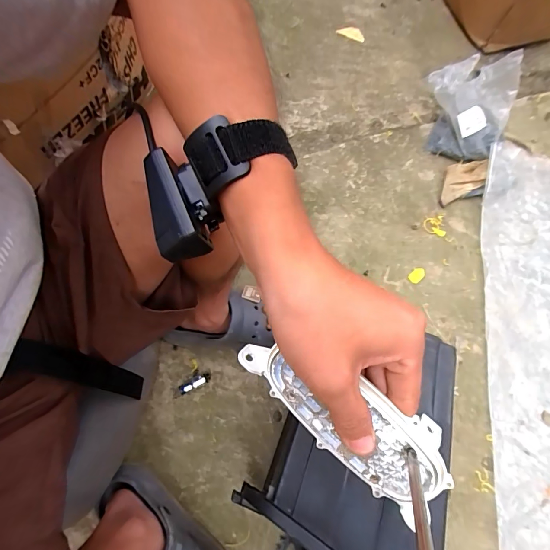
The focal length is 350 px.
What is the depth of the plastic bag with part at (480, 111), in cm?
76.1
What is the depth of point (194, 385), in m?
0.596
